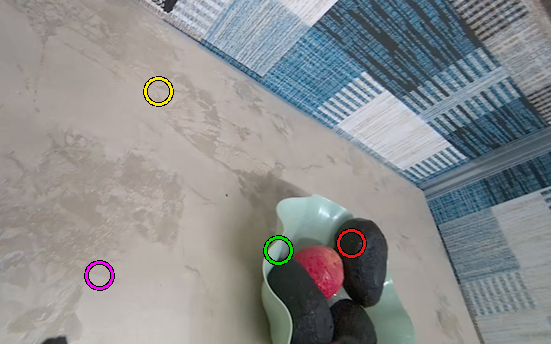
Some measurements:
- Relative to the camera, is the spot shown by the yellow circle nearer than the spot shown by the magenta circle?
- no
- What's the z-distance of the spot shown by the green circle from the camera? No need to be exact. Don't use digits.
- three hundred forty-one millimetres
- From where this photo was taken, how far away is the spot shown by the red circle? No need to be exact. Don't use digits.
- four hundred twelve millimetres
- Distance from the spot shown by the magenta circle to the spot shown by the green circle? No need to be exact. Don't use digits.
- one hundred seventy millimetres
